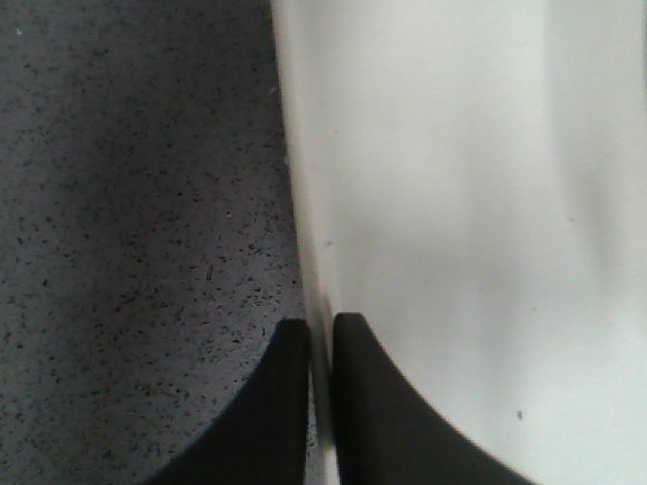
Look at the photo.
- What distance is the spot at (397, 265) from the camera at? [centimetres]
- Approximately 21.8 cm.
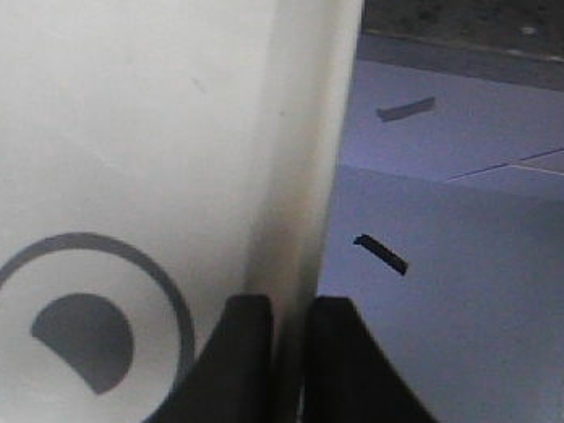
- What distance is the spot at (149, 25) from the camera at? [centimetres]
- Approximately 14.5 cm.
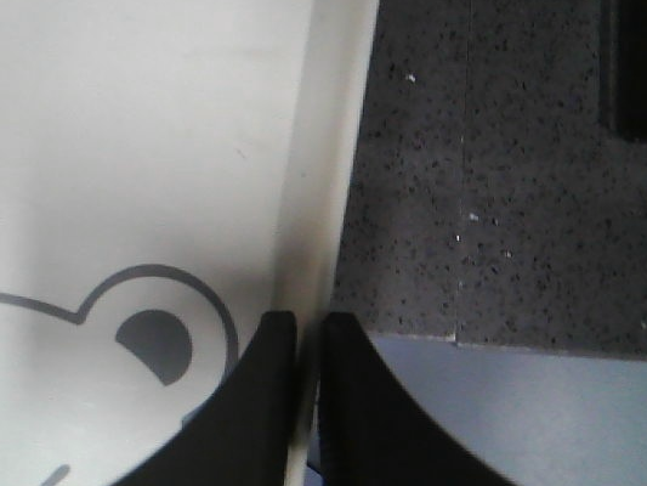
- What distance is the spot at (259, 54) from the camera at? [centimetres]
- Approximately 13.8 cm.
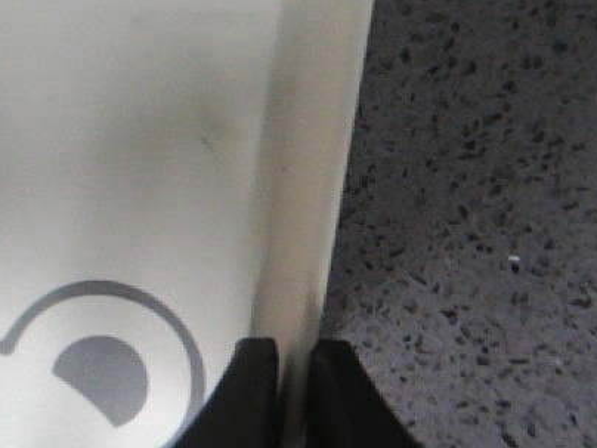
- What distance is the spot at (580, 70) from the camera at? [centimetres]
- Approximately 14.3 cm.
